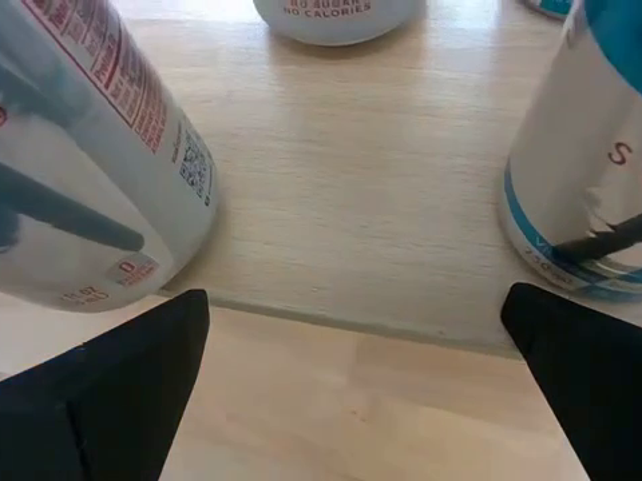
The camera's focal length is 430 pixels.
From the look of it, the point at 466,460 is 218 mm from the camera.
Comparing the point at 76,330 with the point at 421,458, the object at greater depth is the point at 76,330.
The vector from the point at 421,458 to the point at 419,418 has a length of 19 mm.
The point at 413,401 lies at roughly 233 mm from the camera.
From the lens, the point at 262,364 is about 253 mm away.
The point at 2,314 lies at roughly 291 mm from the camera.
